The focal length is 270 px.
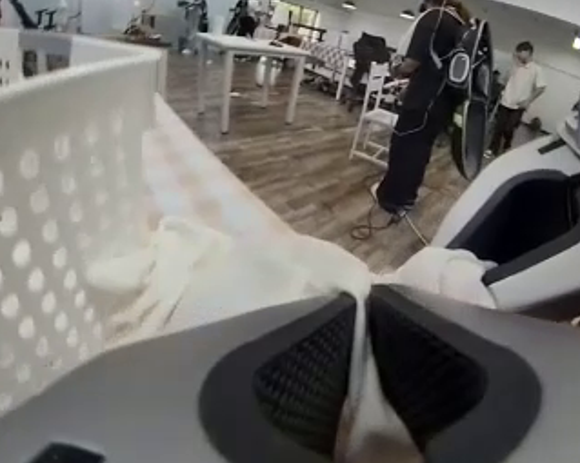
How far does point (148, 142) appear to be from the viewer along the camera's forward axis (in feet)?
1.512

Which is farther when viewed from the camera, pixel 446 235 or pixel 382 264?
pixel 382 264

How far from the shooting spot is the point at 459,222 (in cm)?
13.4

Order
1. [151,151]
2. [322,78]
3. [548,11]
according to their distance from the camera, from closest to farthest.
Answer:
[151,151] → [548,11] → [322,78]

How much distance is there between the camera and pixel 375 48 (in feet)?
8.550

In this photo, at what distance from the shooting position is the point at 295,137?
2.388m

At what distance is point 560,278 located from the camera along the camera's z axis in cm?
8.0

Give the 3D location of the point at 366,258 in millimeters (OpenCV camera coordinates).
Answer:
(380, 148, 1384)

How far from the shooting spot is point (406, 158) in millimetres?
1434

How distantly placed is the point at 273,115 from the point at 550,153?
2899 mm

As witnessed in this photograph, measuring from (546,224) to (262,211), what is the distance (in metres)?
0.320

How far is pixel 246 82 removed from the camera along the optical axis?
3.520 m

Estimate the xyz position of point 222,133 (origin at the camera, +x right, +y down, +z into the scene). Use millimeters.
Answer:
(-588, -790, 2220)

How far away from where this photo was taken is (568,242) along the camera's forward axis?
3.19 inches

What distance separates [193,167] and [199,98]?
2369 millimetres

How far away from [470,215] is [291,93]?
2.755 m

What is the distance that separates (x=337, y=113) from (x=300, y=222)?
224.0cm

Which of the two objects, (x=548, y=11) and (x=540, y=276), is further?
(x=548, y=11)

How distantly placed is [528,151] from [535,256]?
7.1cm

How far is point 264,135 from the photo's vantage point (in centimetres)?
231.5

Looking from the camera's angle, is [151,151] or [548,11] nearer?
[151,151]

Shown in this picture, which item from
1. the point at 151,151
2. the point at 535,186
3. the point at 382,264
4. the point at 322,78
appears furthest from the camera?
the point at 322,78

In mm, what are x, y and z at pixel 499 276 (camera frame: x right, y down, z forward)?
(87, 25, 99)
